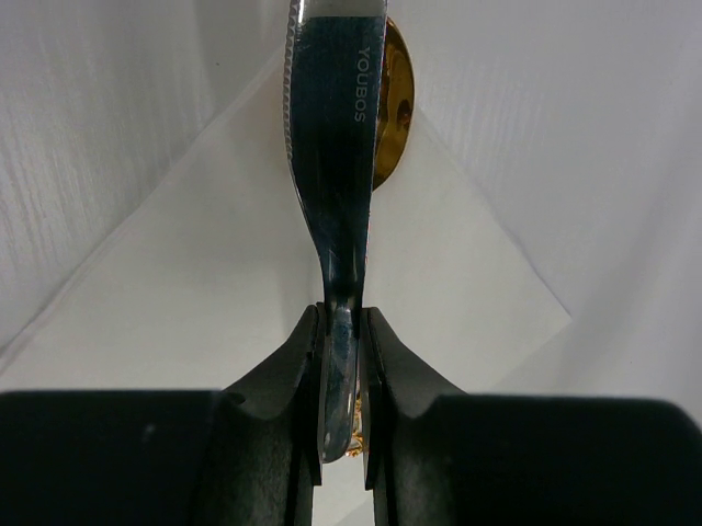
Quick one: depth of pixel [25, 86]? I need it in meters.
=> 0.123
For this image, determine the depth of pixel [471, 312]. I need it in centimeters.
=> 21.1
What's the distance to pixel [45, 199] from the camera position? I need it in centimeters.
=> 13.8
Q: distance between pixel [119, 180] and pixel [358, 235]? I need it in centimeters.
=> 8.5
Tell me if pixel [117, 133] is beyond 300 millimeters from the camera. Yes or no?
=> no
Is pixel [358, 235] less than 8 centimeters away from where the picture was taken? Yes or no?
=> no
